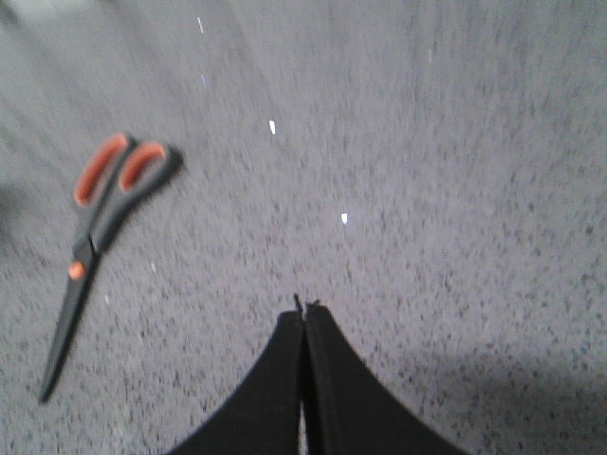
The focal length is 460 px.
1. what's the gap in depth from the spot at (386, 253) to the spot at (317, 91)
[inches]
Around 3.8 in.
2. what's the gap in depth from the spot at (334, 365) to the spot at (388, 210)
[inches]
Around 6.8 in.
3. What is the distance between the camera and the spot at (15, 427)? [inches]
Around 10.1 in.
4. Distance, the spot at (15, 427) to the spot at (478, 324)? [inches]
Around 9.9 in.
